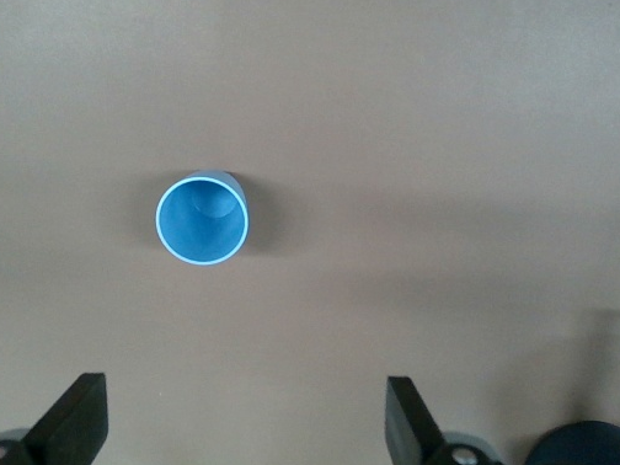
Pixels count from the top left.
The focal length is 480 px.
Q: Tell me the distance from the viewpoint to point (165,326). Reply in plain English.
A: The range from the camera to point (165,326) is 0.545 meters.
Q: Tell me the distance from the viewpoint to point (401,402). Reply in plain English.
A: The range from the camera to point (401,402) is 0.133 meters.
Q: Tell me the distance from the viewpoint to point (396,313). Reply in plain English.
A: The range from the camera to point (396,313) is 0.552 meters.
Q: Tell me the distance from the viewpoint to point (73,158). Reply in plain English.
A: The range from the camera to point (73,158) is 0.483 meters.
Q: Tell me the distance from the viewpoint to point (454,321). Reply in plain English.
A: The range from the camera to point (454,321) is 0.559 meters.
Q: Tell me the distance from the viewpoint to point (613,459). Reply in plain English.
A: The range from the camera to point (613,459) is 0.543 meters.
